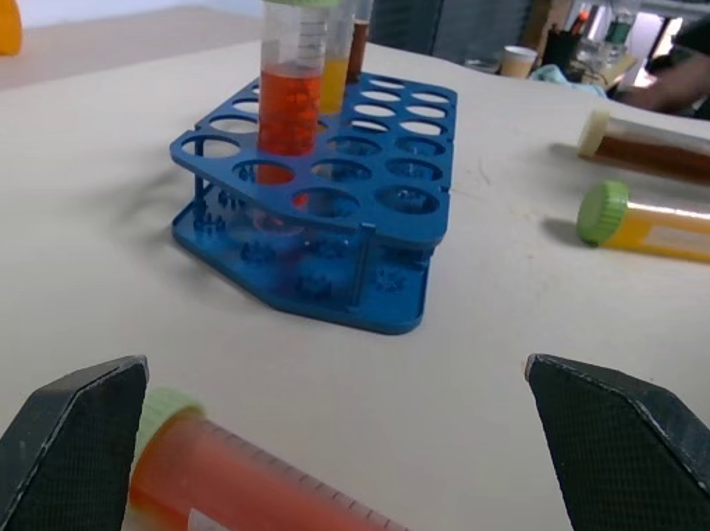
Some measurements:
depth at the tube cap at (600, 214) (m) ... 0.30
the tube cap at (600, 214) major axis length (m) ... 0.04
